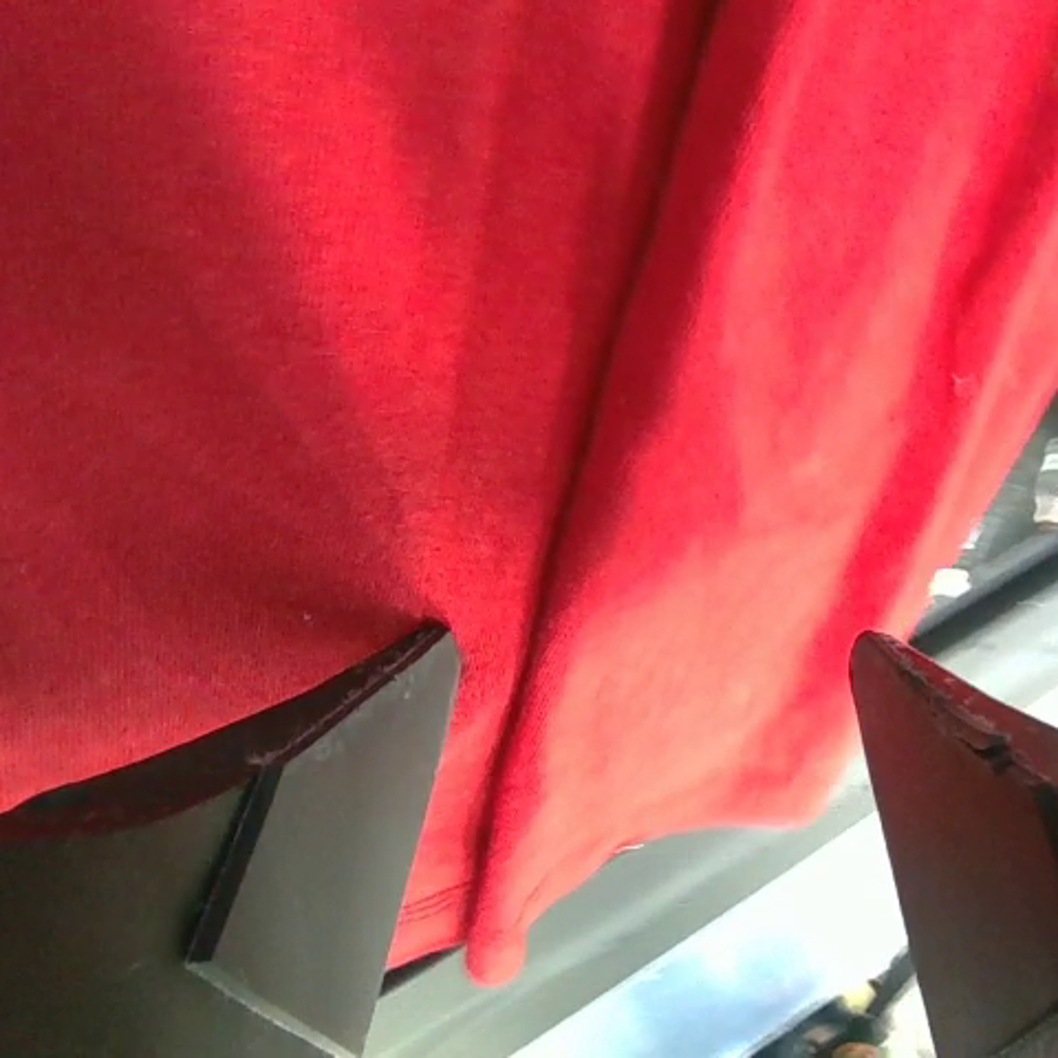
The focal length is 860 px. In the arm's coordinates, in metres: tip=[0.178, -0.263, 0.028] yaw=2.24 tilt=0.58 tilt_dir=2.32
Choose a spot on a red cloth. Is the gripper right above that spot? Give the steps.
Red cloth: pixel (616, 340)
Where the gripper would land: (608, 601)
Offset right in the picture ≈ 0.007 m
Offset up in the picture ≈ 0.048 m
Picture right, in the arm's axes = (cos(yaw), sin(yaw)) = (cos(2.24), sin(2.24)) = (-0.620, 0.784)
Picture up, in the arm's axes = (-sin(yaw), cos(yaw)) = (-0.784, -0.620)
Move = offset right × picture right + offset up × picture up = 0.007 × (-0.620, 0.784) + 0.048 × (-0.784, -0.620) = (-0.042, -0.024) m
Goal = tip + move = (0.178, -0.263) + (-0.042, -0.024) = (0.136, -0.287) m
Length of the move = √((-0.042)² + (-0.024)²) = 0.048 m
Lined up (within 0.02 m)? 0.048 ≥ 0.02, so no
